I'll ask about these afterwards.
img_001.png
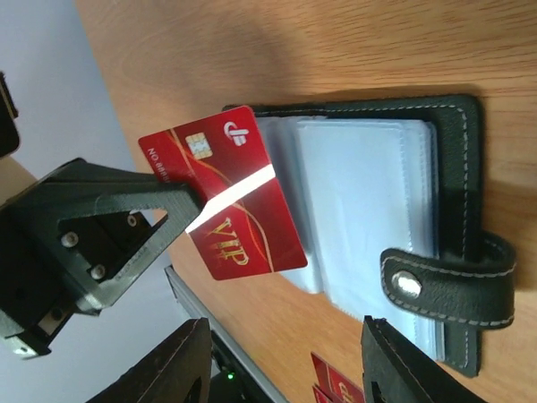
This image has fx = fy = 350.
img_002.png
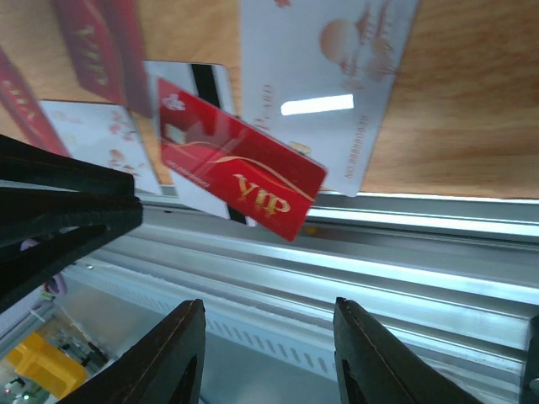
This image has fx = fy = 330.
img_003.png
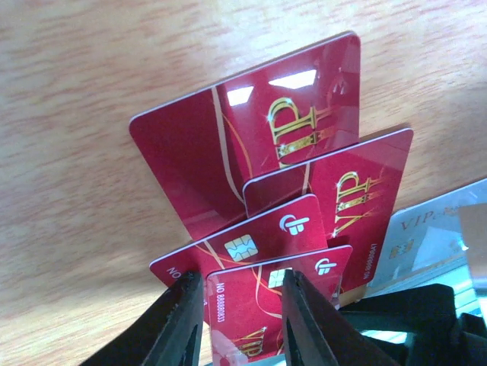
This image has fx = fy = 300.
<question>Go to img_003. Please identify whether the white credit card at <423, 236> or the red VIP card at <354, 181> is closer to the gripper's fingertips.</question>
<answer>the red VIP card</answer>
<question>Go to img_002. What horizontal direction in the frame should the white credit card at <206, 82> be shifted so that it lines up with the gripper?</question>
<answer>right</answer>
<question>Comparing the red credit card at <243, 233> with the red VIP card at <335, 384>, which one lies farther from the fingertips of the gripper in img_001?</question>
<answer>the red VIP card</answer>
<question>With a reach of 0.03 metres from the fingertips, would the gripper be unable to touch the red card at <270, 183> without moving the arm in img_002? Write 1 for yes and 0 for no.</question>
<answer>1</answer>
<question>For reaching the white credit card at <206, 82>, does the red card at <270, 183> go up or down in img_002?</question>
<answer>up</answer>
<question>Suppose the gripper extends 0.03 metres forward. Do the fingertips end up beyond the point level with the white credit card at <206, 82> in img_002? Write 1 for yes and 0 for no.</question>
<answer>0</answer>
